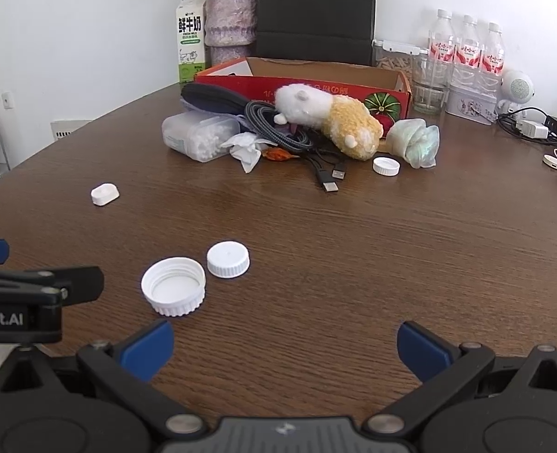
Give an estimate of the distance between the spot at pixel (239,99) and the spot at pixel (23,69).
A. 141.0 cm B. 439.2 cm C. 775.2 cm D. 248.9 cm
A

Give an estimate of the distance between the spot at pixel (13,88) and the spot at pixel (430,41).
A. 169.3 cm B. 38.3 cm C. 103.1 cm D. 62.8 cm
A

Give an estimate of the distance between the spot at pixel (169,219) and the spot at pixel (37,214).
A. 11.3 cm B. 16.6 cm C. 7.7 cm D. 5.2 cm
B

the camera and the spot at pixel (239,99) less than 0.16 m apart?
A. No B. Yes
A

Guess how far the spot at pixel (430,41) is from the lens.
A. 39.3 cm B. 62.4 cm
B

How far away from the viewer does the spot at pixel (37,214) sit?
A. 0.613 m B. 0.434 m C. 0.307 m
C

